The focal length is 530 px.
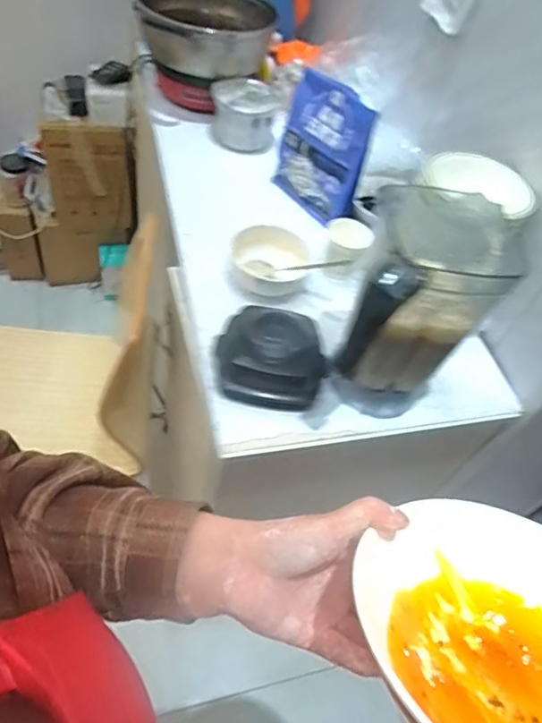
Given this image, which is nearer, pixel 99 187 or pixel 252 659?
pixel 252 659

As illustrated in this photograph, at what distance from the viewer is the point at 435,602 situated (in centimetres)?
34.0

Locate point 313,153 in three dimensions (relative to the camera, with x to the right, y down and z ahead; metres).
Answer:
(0.076, -0.371, 0.939)

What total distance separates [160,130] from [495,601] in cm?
110.4

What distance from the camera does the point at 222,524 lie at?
32.6 centimetres

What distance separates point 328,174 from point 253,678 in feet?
3.726

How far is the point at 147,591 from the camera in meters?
0.307

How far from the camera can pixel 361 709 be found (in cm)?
123.1

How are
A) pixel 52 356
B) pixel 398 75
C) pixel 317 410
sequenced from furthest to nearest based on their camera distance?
1. pixel 52 356
2. pixel 398 75
3. pixel 317 410

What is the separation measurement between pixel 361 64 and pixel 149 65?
521 millimetres

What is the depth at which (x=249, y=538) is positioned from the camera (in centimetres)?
31.4

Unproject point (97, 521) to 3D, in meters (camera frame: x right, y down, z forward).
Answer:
(-0.105, 0.096, 0.316)

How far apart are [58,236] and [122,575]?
5.665 feet

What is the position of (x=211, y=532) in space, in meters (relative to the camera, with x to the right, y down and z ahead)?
(-0.036, 0.105, 0.322)

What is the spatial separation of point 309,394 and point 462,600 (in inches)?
14.84

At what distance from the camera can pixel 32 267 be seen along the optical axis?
6.279 feet

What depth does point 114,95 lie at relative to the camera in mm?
1459

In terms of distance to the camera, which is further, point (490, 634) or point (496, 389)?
point (496, 389)

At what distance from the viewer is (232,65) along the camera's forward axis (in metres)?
1.082

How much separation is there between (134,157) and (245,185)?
498 millimetres

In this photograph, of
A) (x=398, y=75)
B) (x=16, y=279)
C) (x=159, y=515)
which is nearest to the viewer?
(x=159, y=515)

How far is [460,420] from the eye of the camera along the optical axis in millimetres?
751

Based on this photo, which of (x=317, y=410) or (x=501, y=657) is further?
(x=317, y=410)
